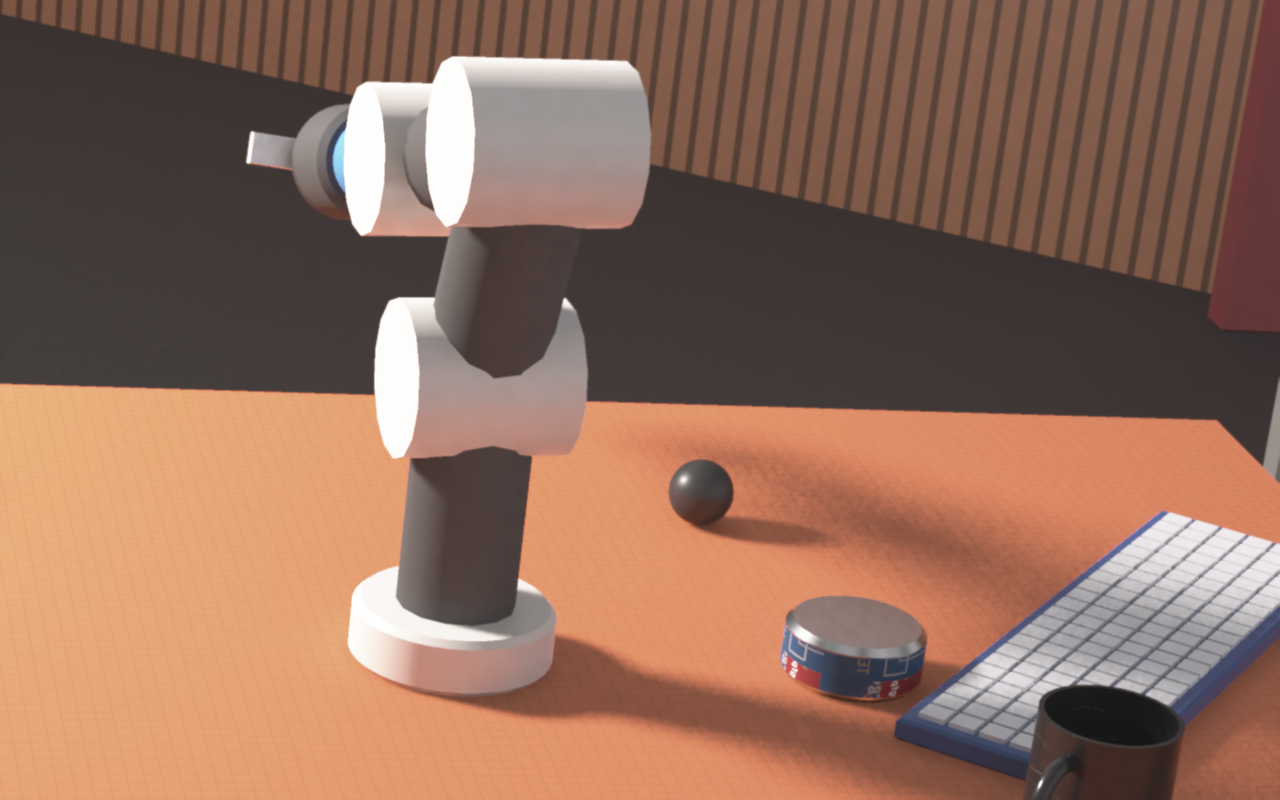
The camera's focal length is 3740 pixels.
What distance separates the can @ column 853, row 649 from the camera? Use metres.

roughly 2.18m

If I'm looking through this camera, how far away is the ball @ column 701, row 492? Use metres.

roughly 2.40m

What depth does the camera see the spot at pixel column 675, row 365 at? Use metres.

roughly 5.11m

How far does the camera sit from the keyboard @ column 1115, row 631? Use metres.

roughly 2.30m

